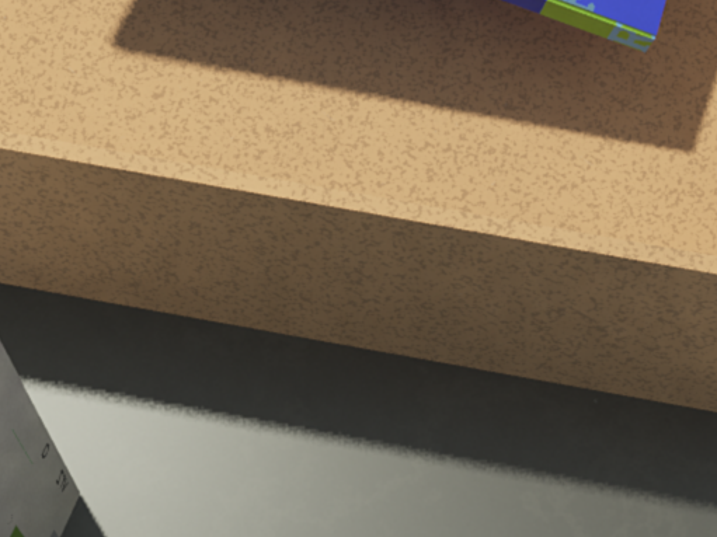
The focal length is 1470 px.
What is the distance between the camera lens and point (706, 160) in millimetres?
438

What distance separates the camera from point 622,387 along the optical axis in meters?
0.401

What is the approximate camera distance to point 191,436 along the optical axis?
1.318 feet

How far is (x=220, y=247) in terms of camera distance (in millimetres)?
378

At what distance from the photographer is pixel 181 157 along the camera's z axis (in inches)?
17.37

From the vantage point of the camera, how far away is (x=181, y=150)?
44.2cm

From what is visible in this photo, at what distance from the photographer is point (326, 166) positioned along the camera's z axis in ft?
1.440

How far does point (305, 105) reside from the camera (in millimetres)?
449
